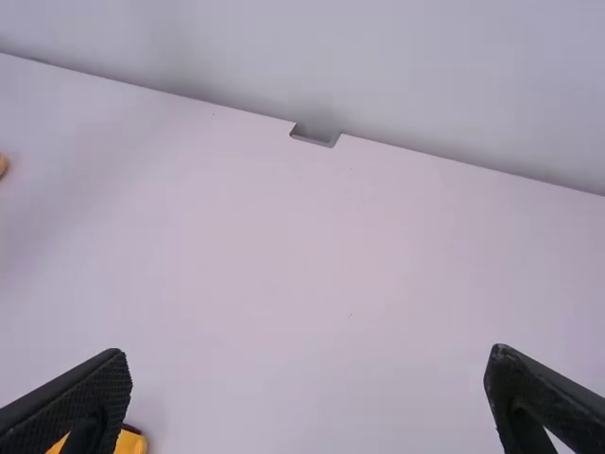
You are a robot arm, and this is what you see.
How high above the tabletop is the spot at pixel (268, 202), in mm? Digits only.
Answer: 0
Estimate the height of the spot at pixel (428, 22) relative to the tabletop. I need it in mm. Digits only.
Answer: 146
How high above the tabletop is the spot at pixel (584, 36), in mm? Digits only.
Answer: 153
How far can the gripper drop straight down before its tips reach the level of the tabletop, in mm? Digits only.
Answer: 238
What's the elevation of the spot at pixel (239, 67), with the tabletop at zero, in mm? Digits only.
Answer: 52
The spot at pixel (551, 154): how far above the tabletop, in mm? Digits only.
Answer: 22
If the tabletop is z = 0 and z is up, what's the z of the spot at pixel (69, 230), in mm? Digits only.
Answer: 0
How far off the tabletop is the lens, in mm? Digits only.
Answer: 336
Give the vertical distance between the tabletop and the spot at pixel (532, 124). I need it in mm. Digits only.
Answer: 56
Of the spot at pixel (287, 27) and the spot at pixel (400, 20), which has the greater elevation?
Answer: spot at pixel (400, 20)
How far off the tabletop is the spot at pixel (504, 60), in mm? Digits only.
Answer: 121
